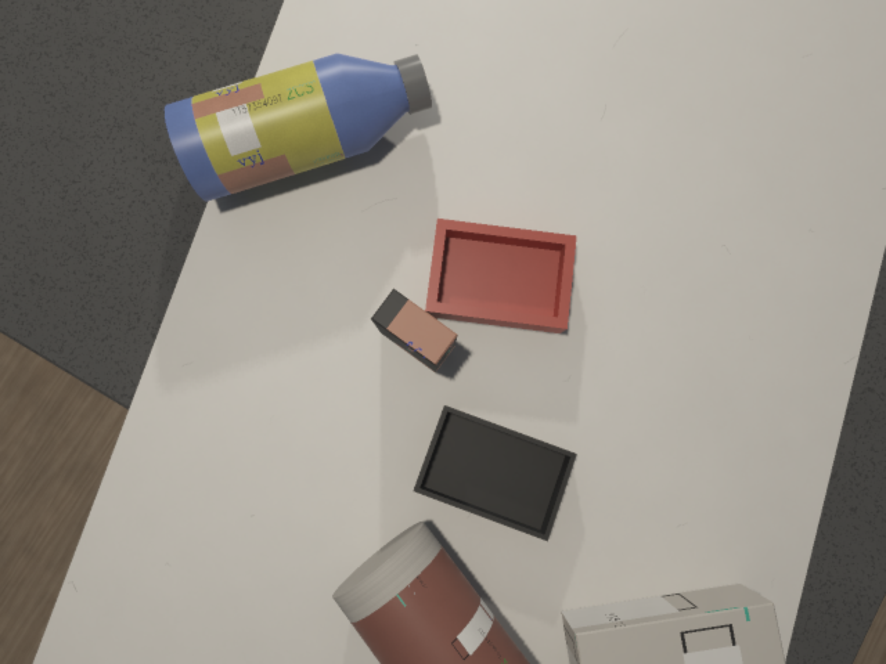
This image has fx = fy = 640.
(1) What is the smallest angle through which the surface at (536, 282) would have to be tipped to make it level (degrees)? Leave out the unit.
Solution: 0
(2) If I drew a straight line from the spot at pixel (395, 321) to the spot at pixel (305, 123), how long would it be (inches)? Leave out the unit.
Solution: 4.6
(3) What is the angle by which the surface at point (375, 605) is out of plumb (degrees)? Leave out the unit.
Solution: 73
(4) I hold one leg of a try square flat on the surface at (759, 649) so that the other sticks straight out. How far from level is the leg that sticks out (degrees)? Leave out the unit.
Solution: 90
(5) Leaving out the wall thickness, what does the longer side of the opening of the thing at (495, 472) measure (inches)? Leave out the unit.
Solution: 2.8
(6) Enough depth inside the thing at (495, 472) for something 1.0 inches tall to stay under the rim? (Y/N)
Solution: N.
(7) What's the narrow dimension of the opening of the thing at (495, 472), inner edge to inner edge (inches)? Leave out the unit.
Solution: 1.7
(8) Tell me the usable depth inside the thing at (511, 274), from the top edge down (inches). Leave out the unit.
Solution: 0.6
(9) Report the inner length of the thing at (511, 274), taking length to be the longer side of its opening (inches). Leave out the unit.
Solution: 2.7
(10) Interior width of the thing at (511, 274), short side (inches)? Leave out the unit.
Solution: 1.7
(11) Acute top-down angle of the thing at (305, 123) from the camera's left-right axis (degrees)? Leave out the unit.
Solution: 18
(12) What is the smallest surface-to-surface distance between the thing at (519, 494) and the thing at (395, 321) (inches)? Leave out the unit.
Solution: 0.8
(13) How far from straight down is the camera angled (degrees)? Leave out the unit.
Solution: 7
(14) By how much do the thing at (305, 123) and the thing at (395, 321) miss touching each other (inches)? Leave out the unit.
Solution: 3.5
